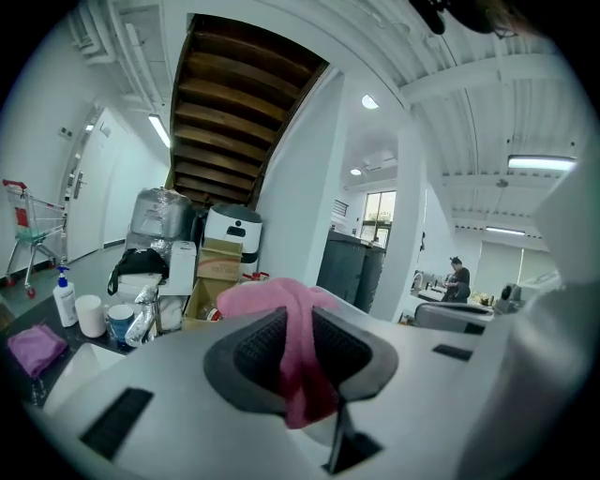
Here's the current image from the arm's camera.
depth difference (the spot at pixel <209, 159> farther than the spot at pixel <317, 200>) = 0.7 m.
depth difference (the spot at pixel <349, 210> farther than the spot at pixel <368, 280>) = 5.7 m.
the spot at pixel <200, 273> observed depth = 0.9 m.
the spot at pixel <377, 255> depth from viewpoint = 1.5 m.
